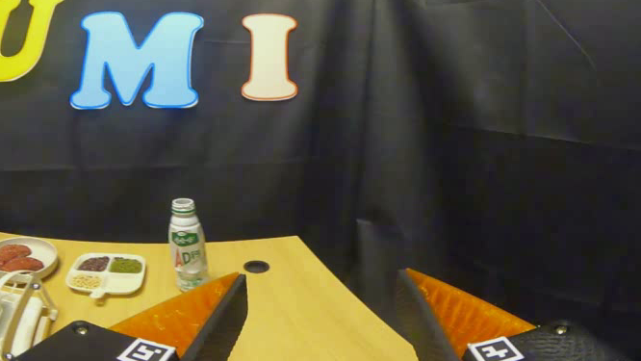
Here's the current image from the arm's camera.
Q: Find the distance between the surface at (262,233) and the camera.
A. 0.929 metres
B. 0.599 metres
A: A. 0.929 metres
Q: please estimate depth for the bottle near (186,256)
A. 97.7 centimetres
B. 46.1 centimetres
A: B. 46.1 centimetres
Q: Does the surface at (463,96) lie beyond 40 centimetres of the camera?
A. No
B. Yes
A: B. Yes
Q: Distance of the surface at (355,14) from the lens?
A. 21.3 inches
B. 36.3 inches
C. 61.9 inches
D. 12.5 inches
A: B. 36.3 inches
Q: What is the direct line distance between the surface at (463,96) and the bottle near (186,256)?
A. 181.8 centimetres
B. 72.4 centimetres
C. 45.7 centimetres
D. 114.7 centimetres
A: B. 72.4 centimetres
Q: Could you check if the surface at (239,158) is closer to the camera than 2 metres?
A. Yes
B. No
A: A. Yes
